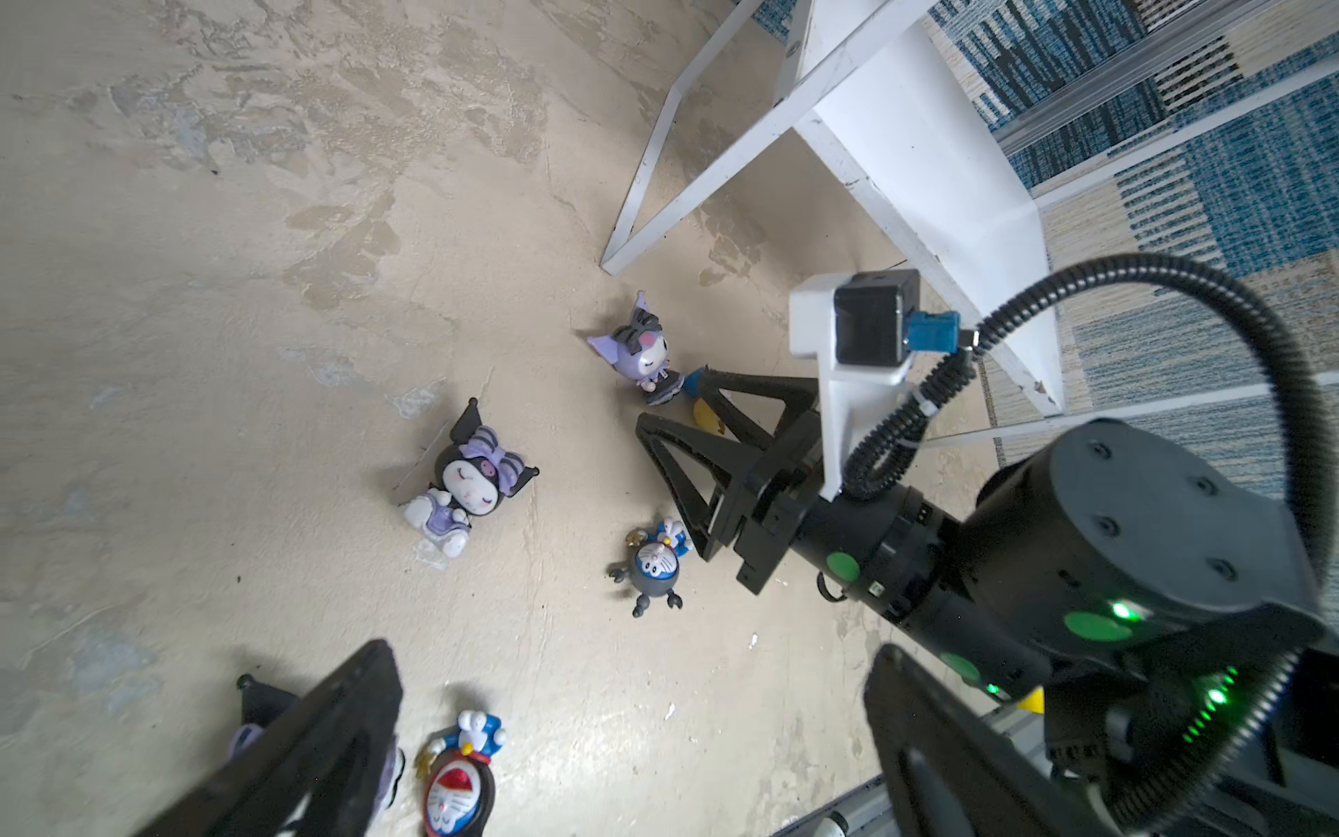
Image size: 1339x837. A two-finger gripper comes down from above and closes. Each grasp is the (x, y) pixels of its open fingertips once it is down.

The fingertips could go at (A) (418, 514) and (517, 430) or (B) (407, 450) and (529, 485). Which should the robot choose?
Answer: B

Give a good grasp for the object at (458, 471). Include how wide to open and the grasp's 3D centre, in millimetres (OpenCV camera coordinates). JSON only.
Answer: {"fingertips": [[411, 451], [512, 511]], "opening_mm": 57, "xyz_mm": [-90, 37, 236]}

